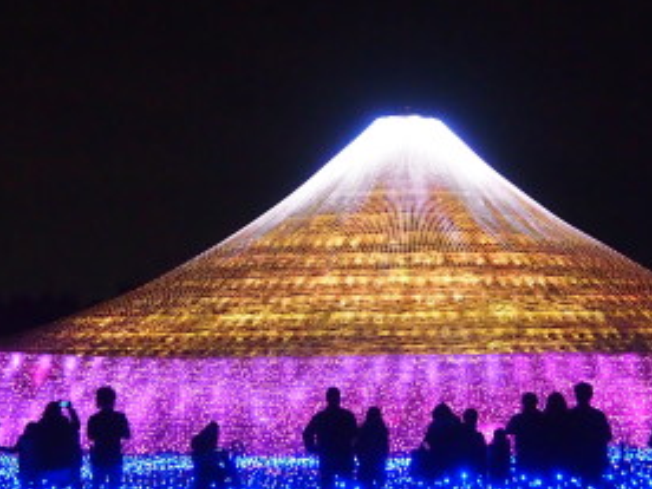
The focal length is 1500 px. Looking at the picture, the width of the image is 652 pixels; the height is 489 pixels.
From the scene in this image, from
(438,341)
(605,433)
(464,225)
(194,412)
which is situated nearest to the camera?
(605,433)

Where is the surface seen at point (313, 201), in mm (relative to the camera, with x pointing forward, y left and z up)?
(34462, 292, 974)

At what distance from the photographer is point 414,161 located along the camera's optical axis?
34783 millimetres

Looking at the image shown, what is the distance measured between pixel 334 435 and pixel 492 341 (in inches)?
567

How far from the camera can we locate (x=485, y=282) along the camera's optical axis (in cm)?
2963

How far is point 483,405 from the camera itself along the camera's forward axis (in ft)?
64.5

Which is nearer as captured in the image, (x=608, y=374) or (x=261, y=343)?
(x=608, y=374)

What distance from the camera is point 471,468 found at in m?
12.5

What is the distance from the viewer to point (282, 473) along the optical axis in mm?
16448

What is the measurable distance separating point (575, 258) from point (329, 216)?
18.0ft

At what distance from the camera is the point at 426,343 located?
1054 inches

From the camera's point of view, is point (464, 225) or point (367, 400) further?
point (464, 225)

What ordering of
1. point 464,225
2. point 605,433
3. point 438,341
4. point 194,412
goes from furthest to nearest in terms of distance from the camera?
point 464,225, point 438,341, point 194,412, point 605,433

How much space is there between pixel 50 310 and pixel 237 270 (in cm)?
3251

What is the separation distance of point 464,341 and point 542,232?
6983 mm

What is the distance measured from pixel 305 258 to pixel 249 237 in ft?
10.2

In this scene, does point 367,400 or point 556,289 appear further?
point 556,289

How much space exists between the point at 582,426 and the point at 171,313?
18990 millimetres

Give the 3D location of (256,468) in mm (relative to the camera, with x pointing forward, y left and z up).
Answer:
(17665, 811, -2629)

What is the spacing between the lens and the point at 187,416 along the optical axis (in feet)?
65.4

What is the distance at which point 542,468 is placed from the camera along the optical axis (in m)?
11.9

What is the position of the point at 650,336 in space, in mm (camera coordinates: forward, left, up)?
(27779, -6092, -1733)

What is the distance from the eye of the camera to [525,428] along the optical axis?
12033 millimetres
